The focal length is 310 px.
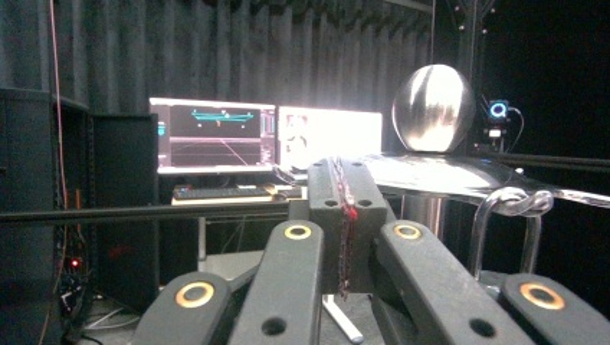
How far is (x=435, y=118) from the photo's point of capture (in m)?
0.12

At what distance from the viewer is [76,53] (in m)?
1.56

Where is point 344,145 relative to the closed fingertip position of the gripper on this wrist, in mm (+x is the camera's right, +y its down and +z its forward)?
(216, -152, 1615)

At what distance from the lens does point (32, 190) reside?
1071 millimetres

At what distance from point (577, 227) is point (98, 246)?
218.4 cm

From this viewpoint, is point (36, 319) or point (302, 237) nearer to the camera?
point (302, 237)

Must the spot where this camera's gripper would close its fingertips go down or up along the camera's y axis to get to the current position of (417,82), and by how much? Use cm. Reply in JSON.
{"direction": "up", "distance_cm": 4.3}

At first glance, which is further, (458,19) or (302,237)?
(458,19)

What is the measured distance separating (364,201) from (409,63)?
2513 mm

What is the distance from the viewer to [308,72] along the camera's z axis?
2030mm

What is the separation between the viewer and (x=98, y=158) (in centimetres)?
161.9

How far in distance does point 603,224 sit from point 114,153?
198.8 cm

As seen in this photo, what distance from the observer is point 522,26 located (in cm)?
120.5

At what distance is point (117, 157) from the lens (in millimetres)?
1523

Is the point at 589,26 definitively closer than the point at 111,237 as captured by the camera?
Yes

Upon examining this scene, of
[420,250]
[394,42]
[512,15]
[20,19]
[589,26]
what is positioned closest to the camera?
[420,250]

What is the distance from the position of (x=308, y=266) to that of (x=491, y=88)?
5.093 ft

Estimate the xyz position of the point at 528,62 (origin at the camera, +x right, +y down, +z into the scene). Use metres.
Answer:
(0.869, -0.424, 1.192)

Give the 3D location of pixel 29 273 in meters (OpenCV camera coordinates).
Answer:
(-0.953, 0.354, 1.075)

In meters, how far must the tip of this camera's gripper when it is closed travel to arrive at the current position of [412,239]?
0.04

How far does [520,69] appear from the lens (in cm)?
122.2

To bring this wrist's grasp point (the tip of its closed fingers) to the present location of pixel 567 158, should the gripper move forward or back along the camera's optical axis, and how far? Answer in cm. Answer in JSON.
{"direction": "forward", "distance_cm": 92.9}

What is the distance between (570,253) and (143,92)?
2.05 m

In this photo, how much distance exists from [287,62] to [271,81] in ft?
0.53

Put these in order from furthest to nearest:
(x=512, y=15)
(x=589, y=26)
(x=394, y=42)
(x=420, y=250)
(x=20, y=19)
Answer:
(x=394, y=42) > (x=20, y=19) > (x=512, y=15) > (x=589, y=26) > (x=420, y=250)

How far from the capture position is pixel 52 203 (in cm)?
108.6

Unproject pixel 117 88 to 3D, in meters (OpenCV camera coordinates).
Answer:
(-1.001, -0.450, 1.662)
